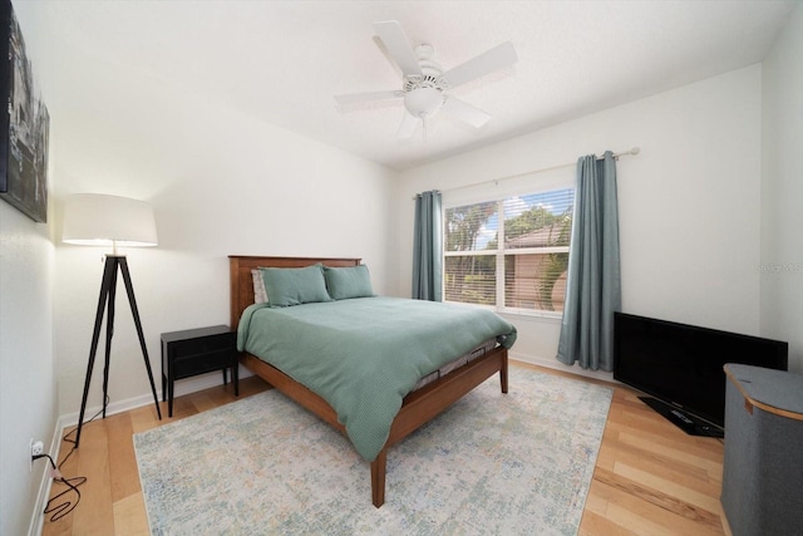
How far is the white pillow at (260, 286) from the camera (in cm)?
268.2
